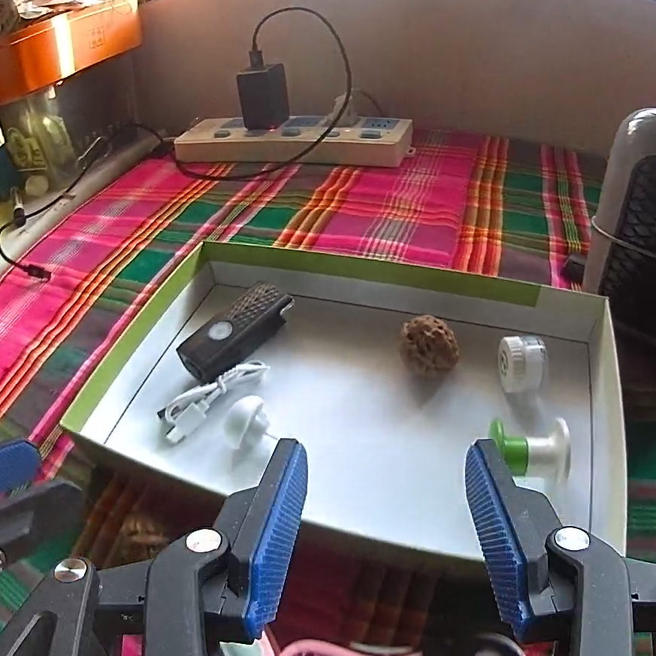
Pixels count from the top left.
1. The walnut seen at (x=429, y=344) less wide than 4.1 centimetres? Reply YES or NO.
YES
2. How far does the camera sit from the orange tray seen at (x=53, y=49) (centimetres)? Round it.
Approximately 33 centimetres.
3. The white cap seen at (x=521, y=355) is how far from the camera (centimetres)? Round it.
21 centimetres, roughly.
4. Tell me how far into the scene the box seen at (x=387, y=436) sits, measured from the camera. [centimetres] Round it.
The camera is 21 centimetres from the box seen at (x=387, y=436).
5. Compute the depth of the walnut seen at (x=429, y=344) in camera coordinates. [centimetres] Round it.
Somewhere near 22 centimetres.
